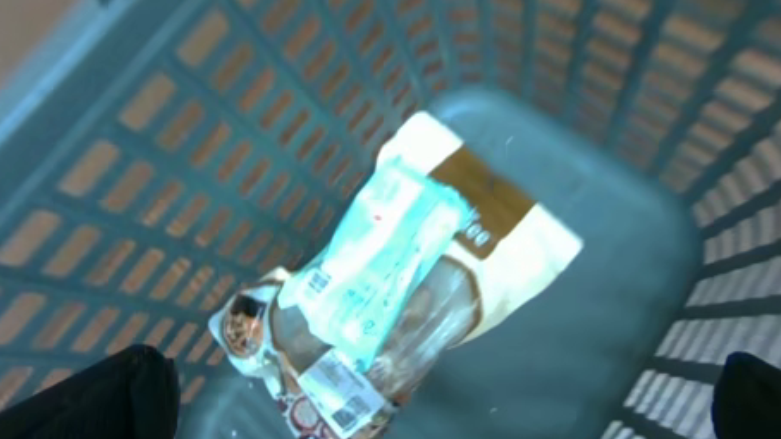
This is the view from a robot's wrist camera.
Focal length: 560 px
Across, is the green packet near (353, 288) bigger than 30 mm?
Yes
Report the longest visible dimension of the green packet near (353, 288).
About 121 mm
